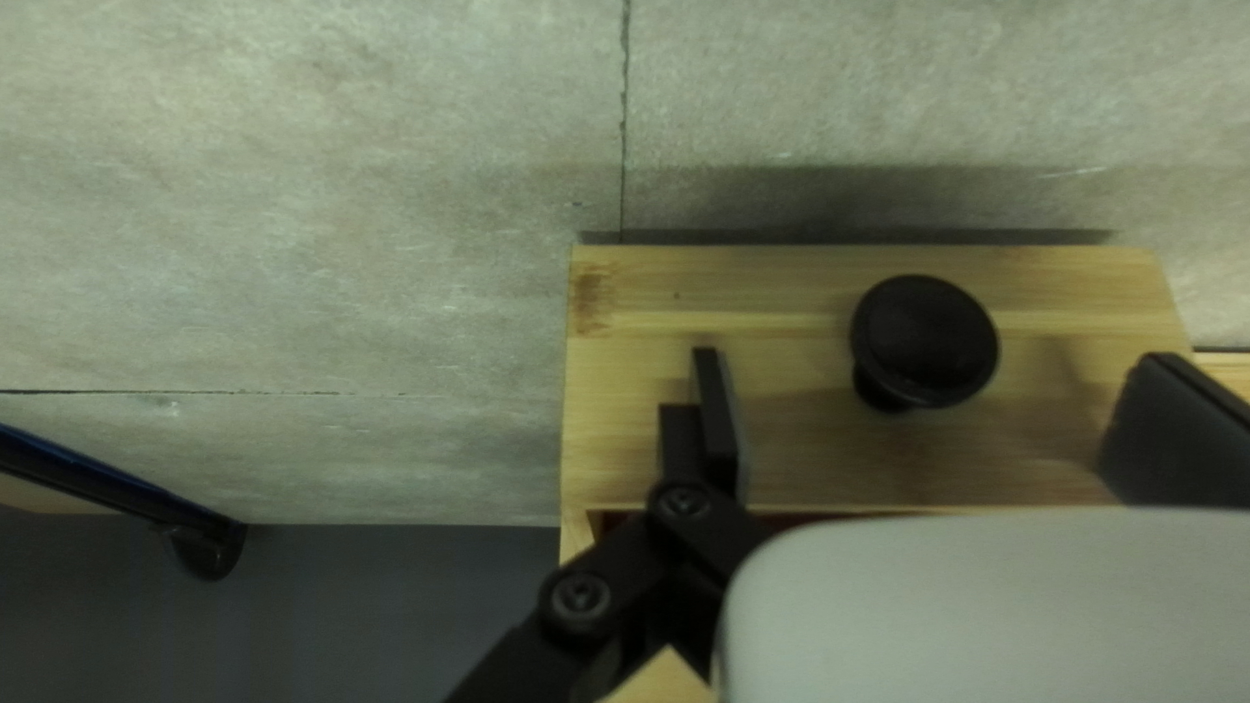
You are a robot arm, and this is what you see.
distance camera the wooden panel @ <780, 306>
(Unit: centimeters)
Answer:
Approximately 17.4 cm.
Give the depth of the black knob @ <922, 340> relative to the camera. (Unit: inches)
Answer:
6.2 in, roughly.
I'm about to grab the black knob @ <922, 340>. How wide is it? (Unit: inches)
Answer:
It measures about 1.3 in.
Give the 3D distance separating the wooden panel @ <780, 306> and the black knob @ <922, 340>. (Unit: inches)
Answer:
I'd say 1.3 in.
